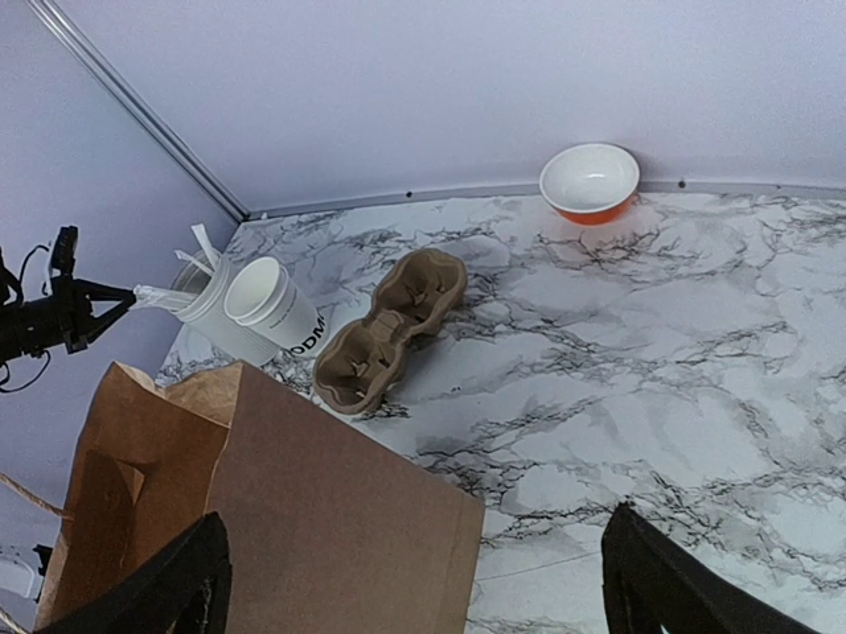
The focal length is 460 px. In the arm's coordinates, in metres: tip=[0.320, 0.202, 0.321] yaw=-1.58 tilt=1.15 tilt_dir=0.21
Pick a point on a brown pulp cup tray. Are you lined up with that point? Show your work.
Brown pulp cup tray: pixel (360, 363)
Going straight down, the gripper lands at: (575, 577)
Gap right in the picture ≈ -0.207 m
Gap up in the picture ≈ 0.258 m
Picture right, in the arm's axes = (cos(yaw), sin(yaw)) = (cos(-1.58), sin(-1.58)) = (-0.009, -1.000)
Picture up, in the arm's axes = (-sin(yaw), cos(yaw)) = (1.000, -0.009)
Move = gap right × picture right + gap up × picture up = -0.207 × (-0.009, -1.000) + 0.258 × (1.000, -0.009) = (0.260, 0.205) m
Goal = tip + move = (0.320, 0.202) + (0.260, 0.205) = (0.580, 0.407) m
Length of the move = √(0.260² + 0.205²) = 0.331 m
Lined up (within 0.02 m)? 0.331 ≥ 0.02, so no
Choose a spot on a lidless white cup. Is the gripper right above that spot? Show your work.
Lidless white cup: pixel (266, 303)
Going straight down, the gripper lands at: (575, 577)
Gap right in the picture ≈ -0.274 m
Gap up in the picture ≈ 0.298 m
Picture right, in the arm's axes = (cos(yaw), sin(yaw)) = (cos(-1.58), sin(-1.58)) = (-0.009, -1.000)
Picture up, in the arm's axes = (-sin(yaw), cos(yaw)) = (1.000, -0.009)
Move = gap right × picture right + gap up × picture up = -0.274 × (-0.009, -1.000) + 0.298 × (1.000, -0.009) = (0.300, 0.271) m
Goal = tip + move = (0.320, 0.202) + (0.300, 0.271) = (0.620, 0.473) m
Length of the move = √(0.300² + 0.271²) = 0.404 m
Lined up (within 0.02 m)? 0.404 ≥ 0.02, so no
